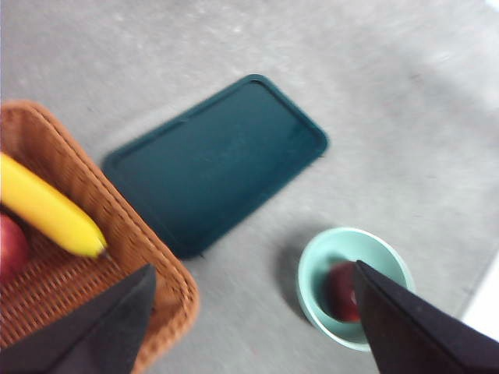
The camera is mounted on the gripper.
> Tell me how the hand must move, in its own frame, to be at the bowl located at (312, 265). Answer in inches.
2.5 in right; 6.0 in down; 9.5 in forward
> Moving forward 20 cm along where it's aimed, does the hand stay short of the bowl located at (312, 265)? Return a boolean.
True
